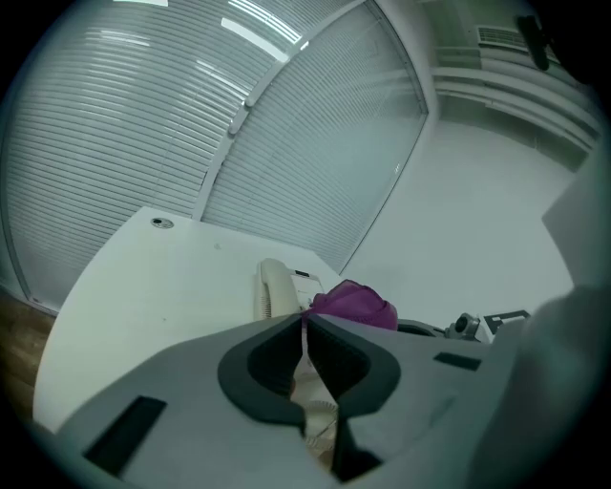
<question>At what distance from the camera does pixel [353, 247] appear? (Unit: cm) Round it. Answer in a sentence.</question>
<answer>From where the picture was taken, pixel [353, 247] is about 116 cm away.</answer>
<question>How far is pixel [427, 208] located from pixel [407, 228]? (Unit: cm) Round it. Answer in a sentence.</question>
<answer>In the real scene, pixel [427, 208] and pixel [407, 228] are separated by 22 cm, point to point.</answer>
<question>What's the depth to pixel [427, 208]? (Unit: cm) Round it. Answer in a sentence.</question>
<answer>Seen from the camera, pixel [427, 208] lies at a depth of 86 cm.</answer>
